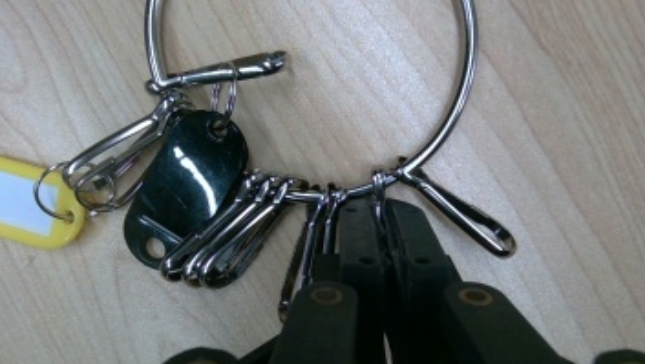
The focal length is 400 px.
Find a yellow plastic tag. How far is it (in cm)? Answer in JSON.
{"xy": [10, 202], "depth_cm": 10.6}
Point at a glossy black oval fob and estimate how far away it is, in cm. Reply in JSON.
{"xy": [181, 183], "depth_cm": 10.2}
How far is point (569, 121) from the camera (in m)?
0.108
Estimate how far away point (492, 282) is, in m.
0.113
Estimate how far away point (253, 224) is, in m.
0.105
